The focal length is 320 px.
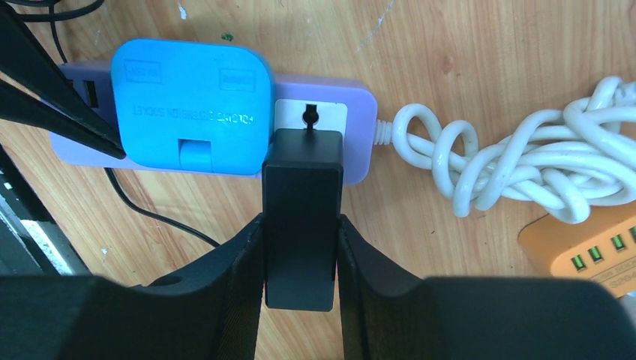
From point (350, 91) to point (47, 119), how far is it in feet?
0.392

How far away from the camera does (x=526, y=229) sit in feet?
0.666

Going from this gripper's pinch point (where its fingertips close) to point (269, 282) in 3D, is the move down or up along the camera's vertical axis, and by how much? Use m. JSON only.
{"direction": "down", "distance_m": 0.024}

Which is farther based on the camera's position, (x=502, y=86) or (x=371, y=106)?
(x=502, y=86)

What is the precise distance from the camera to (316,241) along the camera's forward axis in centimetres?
12.5

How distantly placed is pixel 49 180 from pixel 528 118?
0.905ft

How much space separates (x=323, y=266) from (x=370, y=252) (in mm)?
39

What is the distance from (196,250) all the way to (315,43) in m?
0.151

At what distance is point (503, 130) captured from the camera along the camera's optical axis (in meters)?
0.183

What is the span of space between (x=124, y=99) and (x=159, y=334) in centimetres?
11.1

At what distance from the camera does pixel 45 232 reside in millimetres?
217

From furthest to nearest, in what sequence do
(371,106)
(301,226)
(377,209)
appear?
(377,209) → (371,106) → (301,226)

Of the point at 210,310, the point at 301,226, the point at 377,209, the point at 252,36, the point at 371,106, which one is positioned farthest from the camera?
the point at 377,209

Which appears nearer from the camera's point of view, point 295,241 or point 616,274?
point 295,241

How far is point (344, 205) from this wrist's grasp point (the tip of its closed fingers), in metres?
0.059

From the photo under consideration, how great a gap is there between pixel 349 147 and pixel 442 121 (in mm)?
65

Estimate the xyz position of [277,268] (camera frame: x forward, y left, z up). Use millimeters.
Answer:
(131, 15, -37)

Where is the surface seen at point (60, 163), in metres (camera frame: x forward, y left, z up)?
(0.196, 0.156, 0.009)

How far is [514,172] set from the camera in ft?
0.494

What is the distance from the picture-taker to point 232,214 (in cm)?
20.7

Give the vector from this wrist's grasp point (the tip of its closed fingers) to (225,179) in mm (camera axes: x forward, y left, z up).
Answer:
(49, 49, 19)

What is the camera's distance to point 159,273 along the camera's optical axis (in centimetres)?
22.5

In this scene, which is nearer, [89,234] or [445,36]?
[445,36]

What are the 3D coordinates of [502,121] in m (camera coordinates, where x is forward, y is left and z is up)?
(0.182, -0.106, 0.032)

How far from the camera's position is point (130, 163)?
162mm

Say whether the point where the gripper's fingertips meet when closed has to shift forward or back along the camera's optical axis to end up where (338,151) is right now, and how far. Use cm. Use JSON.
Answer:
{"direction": "back", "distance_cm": 2.3}

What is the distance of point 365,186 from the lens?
198 mm
